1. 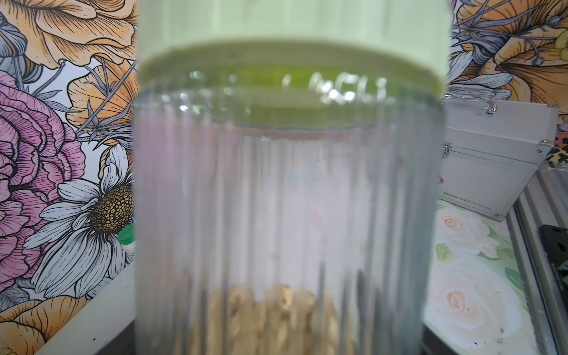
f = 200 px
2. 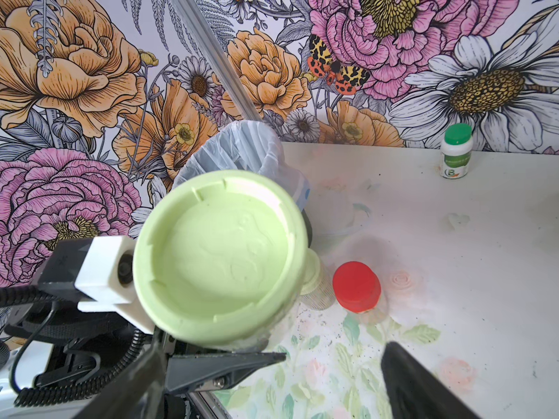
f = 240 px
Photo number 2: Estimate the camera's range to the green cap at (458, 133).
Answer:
approximately 45.1 cm
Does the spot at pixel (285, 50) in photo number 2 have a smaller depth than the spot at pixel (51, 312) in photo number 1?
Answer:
nope
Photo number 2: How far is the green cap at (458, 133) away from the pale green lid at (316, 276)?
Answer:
approximately 36.5 cm
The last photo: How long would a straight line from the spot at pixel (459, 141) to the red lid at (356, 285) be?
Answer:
approximately 32.5 cm
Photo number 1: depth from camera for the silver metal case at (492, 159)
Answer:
approximately 35.8 cm
